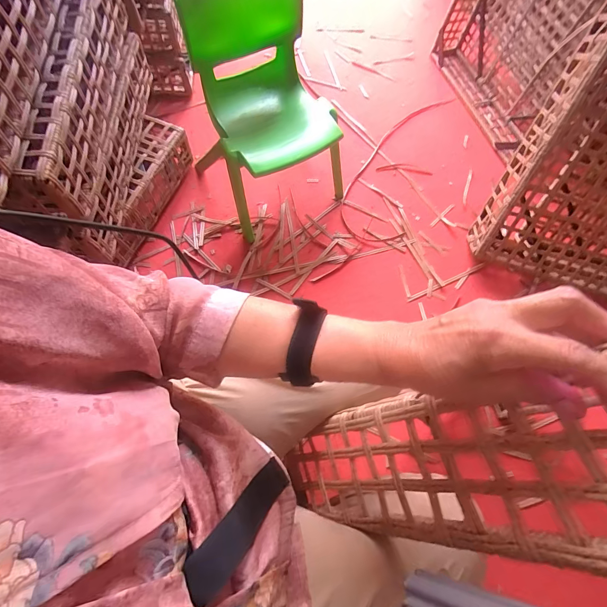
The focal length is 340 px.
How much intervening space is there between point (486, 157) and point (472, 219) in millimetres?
271

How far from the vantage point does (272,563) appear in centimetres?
31.5

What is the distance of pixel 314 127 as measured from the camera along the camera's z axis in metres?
0.814

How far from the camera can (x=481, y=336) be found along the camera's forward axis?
22.7 centimetres

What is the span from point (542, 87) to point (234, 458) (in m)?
1.422

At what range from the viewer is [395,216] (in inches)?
40.96

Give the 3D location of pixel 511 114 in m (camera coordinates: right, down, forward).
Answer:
(0.735, -0.672, 1.185)

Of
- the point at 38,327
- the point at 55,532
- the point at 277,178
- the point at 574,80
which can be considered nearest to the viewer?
the point at 55,532

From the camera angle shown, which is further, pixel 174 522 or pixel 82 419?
pixel 174 522

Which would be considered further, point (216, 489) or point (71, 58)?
point (71, 58)

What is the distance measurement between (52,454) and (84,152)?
626 millimetres

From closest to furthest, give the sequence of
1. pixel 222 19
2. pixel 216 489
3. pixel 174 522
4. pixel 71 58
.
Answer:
pixel 174 522
pixel 216 489
pixel 71 58
pixel 222 19

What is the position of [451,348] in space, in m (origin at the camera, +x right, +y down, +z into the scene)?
(0.103, 0.030, 0.241)

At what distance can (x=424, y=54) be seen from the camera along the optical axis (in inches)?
50.13

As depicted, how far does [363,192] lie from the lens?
3.489 ft

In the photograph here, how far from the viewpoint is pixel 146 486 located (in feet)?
0.689

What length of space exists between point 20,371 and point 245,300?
0.546 ft

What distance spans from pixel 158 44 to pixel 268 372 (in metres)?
1.069

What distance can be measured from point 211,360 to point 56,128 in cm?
52.5

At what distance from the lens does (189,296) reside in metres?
0.293

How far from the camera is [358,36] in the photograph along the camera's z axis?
1.201 m

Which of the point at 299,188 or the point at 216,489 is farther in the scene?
the point at 299,188

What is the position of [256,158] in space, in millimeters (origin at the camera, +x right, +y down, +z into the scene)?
(-115, -353, 806)
